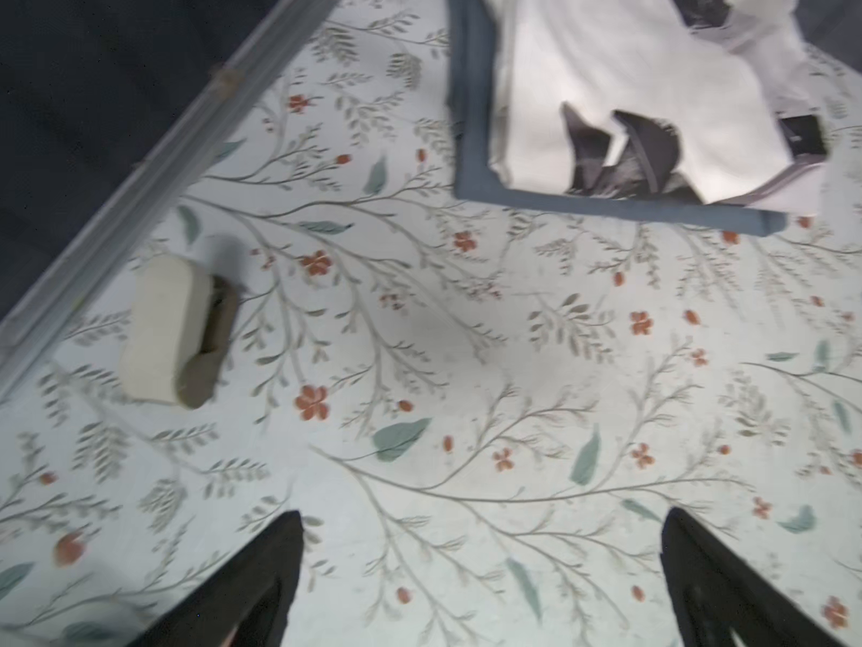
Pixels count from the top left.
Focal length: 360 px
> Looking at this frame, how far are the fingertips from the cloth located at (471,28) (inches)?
~10.8 in
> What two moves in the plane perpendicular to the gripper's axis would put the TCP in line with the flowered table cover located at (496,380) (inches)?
0.5 in to the right / 1.5 in down
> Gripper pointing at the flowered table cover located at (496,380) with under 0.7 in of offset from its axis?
No
